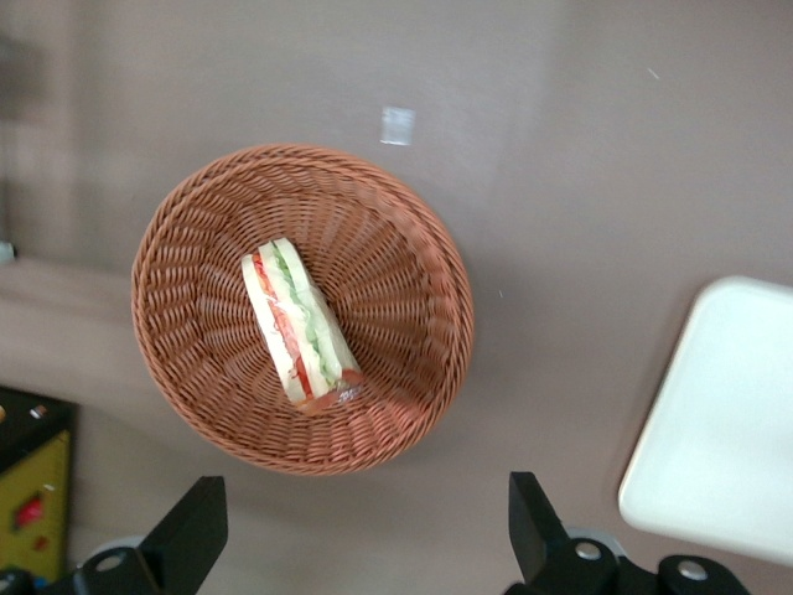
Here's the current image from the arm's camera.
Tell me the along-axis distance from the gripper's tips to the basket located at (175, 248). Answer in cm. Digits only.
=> 27.1
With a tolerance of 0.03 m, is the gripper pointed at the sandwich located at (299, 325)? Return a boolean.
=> False
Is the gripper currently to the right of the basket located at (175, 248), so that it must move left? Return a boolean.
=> True
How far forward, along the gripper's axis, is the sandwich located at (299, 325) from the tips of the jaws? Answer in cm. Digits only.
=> 21.4
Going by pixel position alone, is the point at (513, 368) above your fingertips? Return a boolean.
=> True
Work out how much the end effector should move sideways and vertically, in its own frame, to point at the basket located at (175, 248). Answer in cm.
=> left 18.4, up 5.8
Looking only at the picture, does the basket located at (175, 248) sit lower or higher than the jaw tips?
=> Higher
